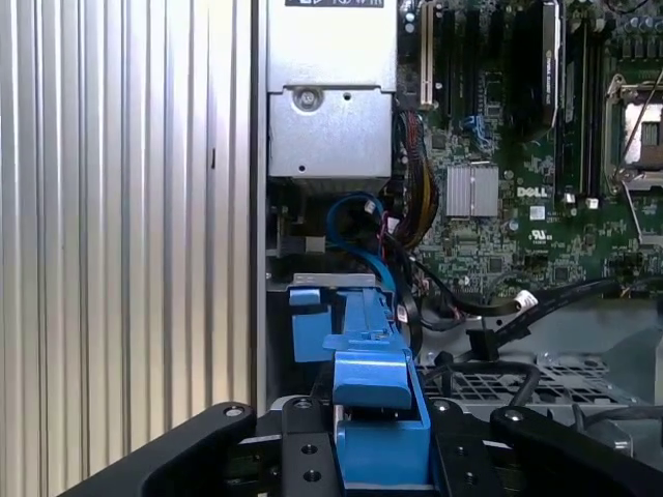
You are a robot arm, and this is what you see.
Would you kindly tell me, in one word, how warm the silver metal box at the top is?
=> Unknown
What depth does the camera see the spot at pixel (39, 311) at, in centimetres? No need to be exact.
=> approximately 38 centimeters
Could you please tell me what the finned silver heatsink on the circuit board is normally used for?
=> Drawing heat away from a chip
Need to know if the spot at pixel (262, 93) is further from the camera than the spot at pixel (565, 205). Write 1 for yes and 0 for no.
=> 0
Please tell me the depth of the slats at (125, 207) as seen from the camera. Report lengths in centimetres. No need to be exact.
=> approximately 38 centimeters
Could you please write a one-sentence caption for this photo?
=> A robot gripper with a blue part between its fingers is positioned over an open computer chassis beside a ribbed metallic surface.
